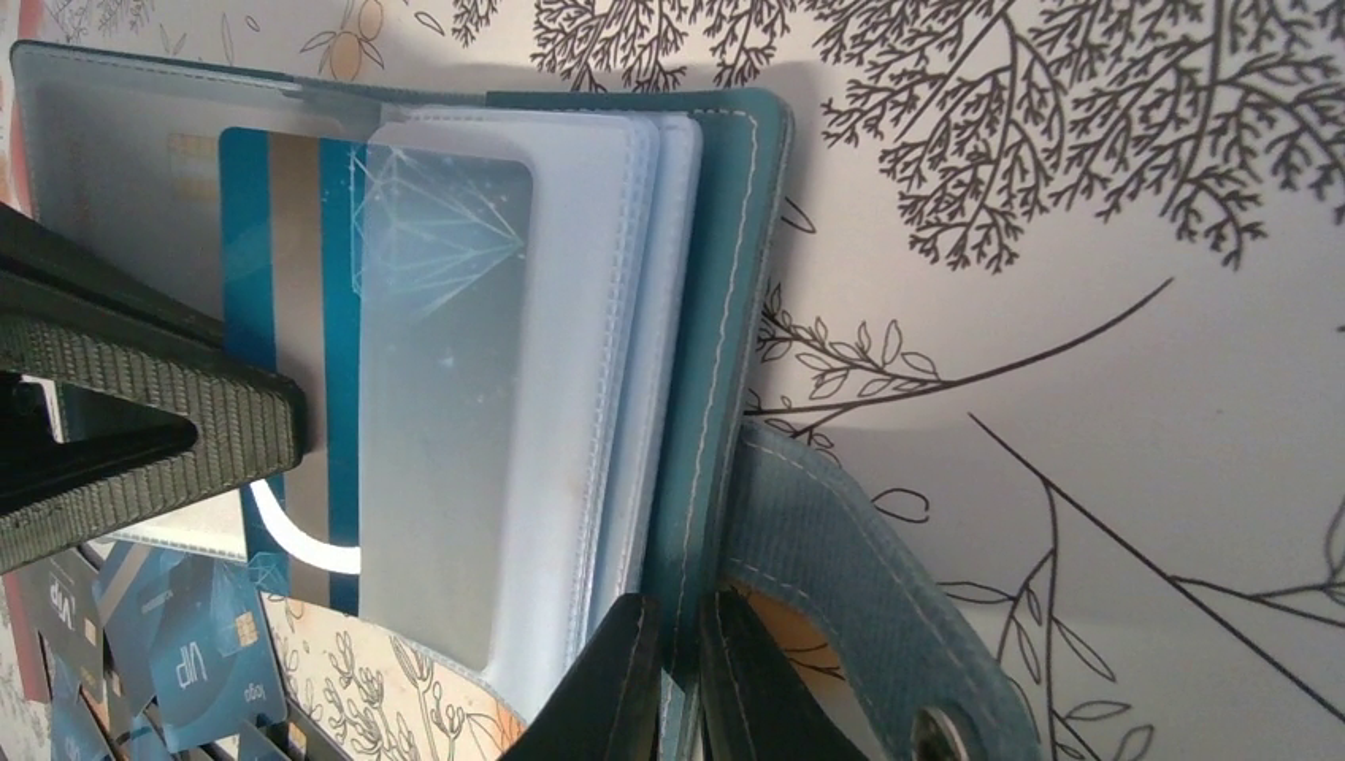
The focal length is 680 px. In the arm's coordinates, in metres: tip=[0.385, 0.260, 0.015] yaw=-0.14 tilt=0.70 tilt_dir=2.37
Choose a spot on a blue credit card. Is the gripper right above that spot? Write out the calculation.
Blue credit card: pixel (211, 657)
Going straight down, the gripper lands at: (689, 628)
Error right in the image ~ -0.174 m
Error up in the image ~ -0.051 m
Image right, in the arm's axes = (cos(yaw), sin(yaw)) = (cos(-0.14), sin(-0.14)) = (0.990, -0.140)
Image up, in the arm's axes = (-sin(yaw), cos(yaw)) = (0.140, 0.990)
Move = error right * image right + error up * image up = -0.174 * (0.990, -0.140) + (-0.051) * (0.140, 0.990) = (-0.179, -0.026) m
Target = tip + move = (0.385, 0.260) + (-0.179, -0.026) = (0.206, 0.234) m
Distance to move = sqrt((-0.179)**2 + (-0.026)**2) = 0.181 m
Lined up (within 0.02 m)? 0.181 >= 0.02, so no
